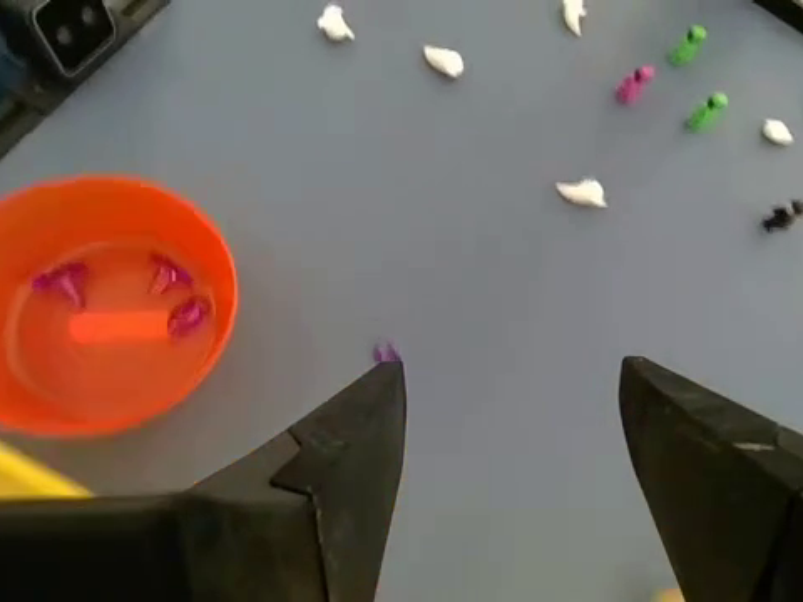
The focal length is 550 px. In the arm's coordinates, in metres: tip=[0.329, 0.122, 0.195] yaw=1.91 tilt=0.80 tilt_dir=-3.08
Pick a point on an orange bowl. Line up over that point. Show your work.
Orange bowl: pixel (81, 301)
Going straight down, the gripper lands at: (376, 478)
Offset right in the picture ≈ -0.152 m
Offset up in the picture ≈ 0.077 m
Picture right, in the arm's axes = (cos(yaw), sin(yaw)) = (cos(1.91), sin(1.91)) = (-0.333, 0.943)
Picture up, in the arm's axes = (-sin(yaw), cos(yaw)) = (-0.943, -0.333)
Move = offset right * picture right + offset up * picture up = -0.152 * (-0.333, 0.943) + 0.077 * (-0.943, -0.333) = (-0.022, -0.169) m
New position = tip + move = (0.329, 0.122) + (-0.022, -0.169) = (0.307, -0.047) m
Distance to move = sqrt((-0.022)^2 + (-0.169)^2) = 0.170 m
Lined up to begin with (within 0.02 m)? 0.170 >= 0.02, so no
